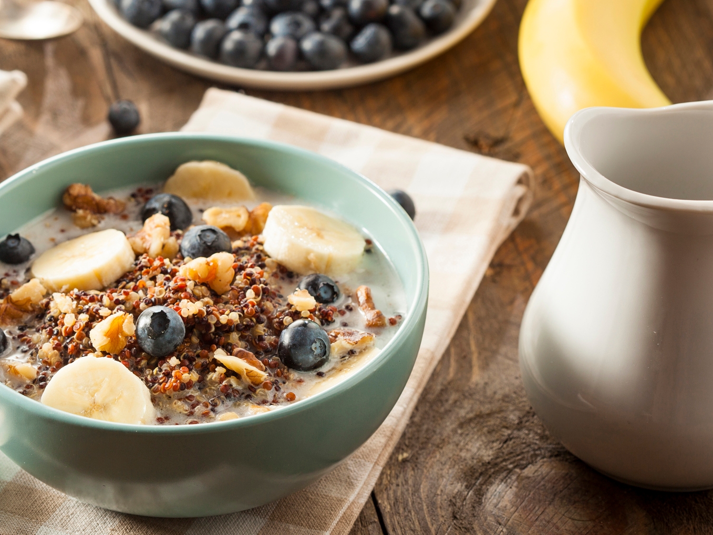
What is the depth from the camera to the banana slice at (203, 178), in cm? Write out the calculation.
Edges: (163, 190), (254, 192)
True size across the line of sight ≈ 3.2 cm
Size in the image = √((254 − 163)² + (192 − 190)²) = 91 px
Focal length ≈ 2770 px
Distance = focal length × true size ÷ size in the image = 2770 × 3.2 ÷ 91 = 97.4 cm
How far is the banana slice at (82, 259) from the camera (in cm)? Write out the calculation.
Edges: (34, 276), (129, 243)
True size across the line of sight ≈ 3.4 cm
Size in the image = √((129 − 34)² + (276 − 243)²) = 101 px
Distance = focal length × true size ÷ size in the image = 2770 × 3.4 ÷ 101 = 93.2 cm
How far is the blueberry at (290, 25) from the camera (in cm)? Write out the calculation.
Edges: (270, 22), (316, 29)
True size across the line of sight ≈ 1.9 cm
Size in the image = √((316 − 270)² + (29 − 22)²) = 47 px
Distance = focal length × true size ÷ size in the image = 2770 × 1.9 ÷ 47 = 112.0 cm
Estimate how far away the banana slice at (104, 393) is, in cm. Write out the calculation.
Edges: (42, 394), (155, 415)
True size across the line of sight ≈ 3.6 cm
Size in the image = √((155 − 42)² + (415 − 394)²) = 115 px
Distance = focal length × true size ÷ size in the image = 2770 × 3.6 ÷ 115 = 86.7 cm
